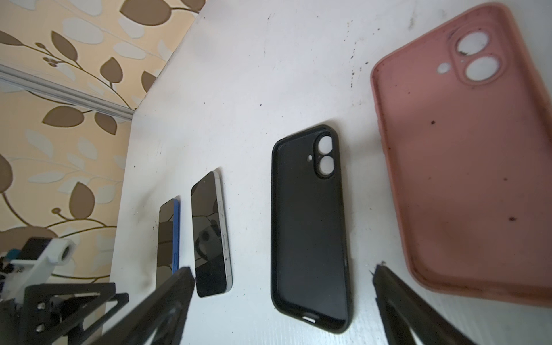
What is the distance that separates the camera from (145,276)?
1.292 ft

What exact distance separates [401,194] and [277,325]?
0.15 meters

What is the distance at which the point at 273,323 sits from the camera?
0.592 ft

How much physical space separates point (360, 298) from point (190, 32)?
1.965 feet

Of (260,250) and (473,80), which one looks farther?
(260,250)

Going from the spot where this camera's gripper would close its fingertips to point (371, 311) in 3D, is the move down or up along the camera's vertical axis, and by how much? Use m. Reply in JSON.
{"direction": "down", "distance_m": 0.042}

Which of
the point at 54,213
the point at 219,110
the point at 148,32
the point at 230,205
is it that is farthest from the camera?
the point at 54,213

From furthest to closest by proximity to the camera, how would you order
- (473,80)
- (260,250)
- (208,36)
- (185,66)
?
(185,66), (208,36), (260,250), (473,80)

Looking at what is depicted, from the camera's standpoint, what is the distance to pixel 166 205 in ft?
1.18

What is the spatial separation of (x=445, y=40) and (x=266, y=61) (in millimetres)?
189

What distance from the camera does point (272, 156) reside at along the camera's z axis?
0.683 feet

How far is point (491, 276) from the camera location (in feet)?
0.32

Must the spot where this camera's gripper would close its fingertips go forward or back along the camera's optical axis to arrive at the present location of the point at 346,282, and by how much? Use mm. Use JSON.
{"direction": "forward", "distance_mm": 46}

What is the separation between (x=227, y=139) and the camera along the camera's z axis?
0.932 feet

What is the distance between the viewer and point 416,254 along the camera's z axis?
0.394 feet

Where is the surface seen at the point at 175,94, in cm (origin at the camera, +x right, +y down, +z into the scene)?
(-26.3, -16.8, 47.0)

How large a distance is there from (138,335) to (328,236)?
12.7cm

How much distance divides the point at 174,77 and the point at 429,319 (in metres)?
0.60

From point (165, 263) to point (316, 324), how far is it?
292 mm

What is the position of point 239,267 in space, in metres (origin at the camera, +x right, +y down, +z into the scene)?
(-0.050, 0.107, 0.222)

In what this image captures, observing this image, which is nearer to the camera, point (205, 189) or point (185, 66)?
point (205, 189)

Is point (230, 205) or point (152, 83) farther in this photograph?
point (152, 83)

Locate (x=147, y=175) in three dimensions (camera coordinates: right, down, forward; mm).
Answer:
(-352, 17, 499)

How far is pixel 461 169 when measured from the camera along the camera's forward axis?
0.11 meters

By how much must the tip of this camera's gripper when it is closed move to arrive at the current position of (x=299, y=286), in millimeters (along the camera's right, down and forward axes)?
(15, 45, 73)

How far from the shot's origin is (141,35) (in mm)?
522

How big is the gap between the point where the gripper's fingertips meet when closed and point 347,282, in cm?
7.2
